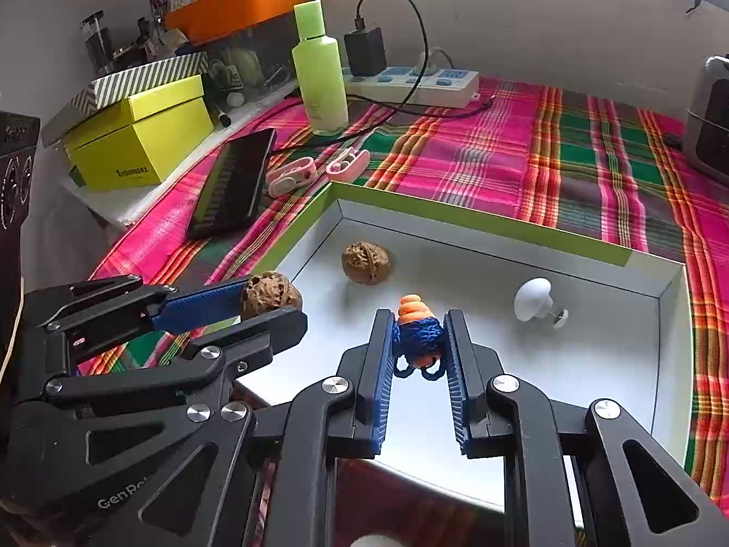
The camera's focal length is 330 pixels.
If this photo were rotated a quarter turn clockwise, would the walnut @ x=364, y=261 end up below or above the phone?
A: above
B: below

B

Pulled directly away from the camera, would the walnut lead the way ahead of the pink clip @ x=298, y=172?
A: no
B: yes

A

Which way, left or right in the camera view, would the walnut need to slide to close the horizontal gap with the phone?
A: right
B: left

B

